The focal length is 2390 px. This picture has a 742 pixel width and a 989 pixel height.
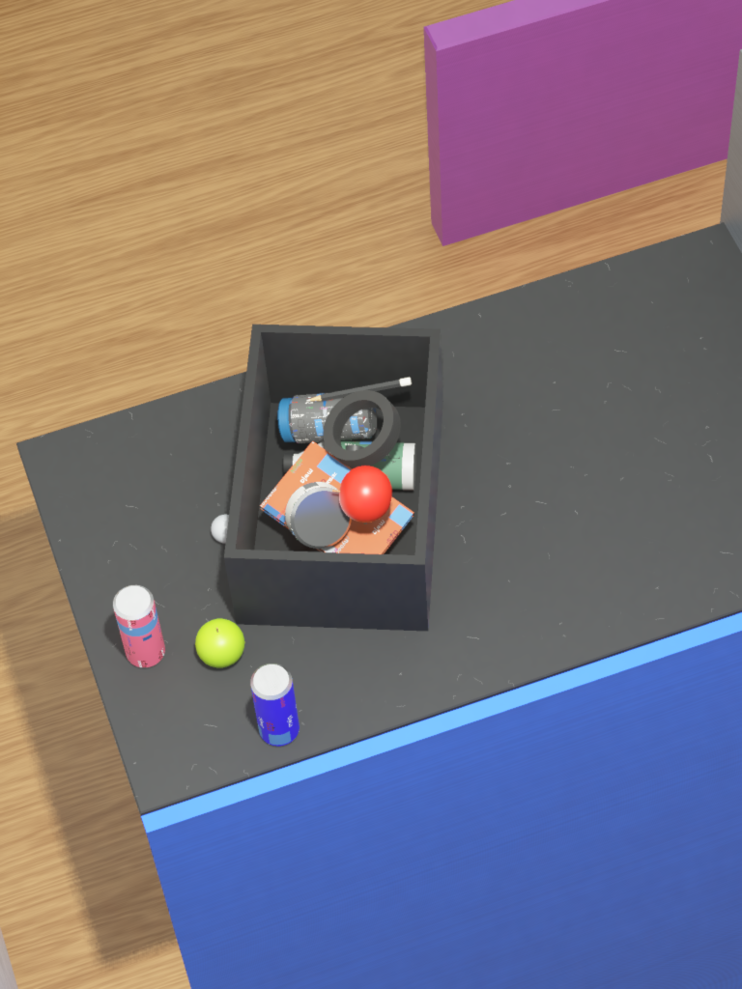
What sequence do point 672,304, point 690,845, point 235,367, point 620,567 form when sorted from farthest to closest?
point 235,367 → point 672,304 → point 620,567 → point 690,845

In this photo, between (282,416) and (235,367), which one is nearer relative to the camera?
(282,416)

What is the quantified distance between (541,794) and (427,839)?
0.457 ft

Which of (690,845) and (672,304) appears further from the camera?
(672,304)

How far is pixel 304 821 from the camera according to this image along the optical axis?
2555 mm

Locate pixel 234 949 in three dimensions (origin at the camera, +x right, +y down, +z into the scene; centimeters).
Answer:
(-15.8, 52.6, 275.7)

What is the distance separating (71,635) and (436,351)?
3.863ft

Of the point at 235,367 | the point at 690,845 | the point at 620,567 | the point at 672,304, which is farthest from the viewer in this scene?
the point at 235,367

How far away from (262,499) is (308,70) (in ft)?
5.803

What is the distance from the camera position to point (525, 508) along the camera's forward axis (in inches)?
130.05

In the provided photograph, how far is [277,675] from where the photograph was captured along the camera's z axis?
3.022 metres

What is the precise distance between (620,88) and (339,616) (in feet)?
5.244

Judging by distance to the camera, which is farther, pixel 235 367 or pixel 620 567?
pixel 235 367

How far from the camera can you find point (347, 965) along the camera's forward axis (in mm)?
2907

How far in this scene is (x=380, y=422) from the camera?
339.1 cm

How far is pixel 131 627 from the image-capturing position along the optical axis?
3.097 meters

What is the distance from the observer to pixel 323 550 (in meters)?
3.205

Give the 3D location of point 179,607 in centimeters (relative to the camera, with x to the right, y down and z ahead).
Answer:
(-26.1, 15.4, 324.1)

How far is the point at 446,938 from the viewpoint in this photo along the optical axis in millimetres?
2947

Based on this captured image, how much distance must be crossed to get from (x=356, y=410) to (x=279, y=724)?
460mm

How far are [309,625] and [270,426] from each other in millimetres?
336

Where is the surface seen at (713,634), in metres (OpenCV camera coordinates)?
(0.366, 0.149, 2.549)

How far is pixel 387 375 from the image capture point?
334.4 cm
